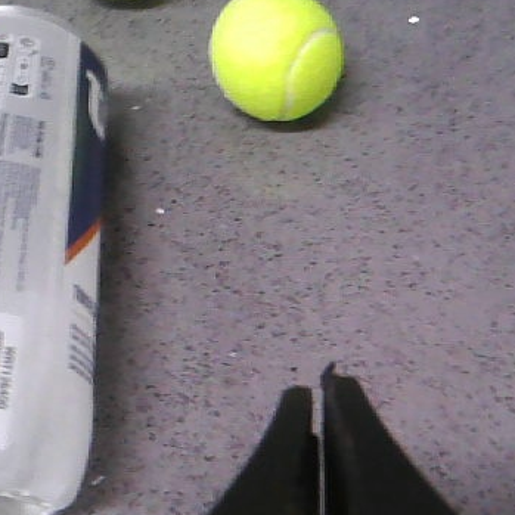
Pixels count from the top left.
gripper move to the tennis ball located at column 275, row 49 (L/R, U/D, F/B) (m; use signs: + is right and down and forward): [-0.021, -0.034, 0.258]
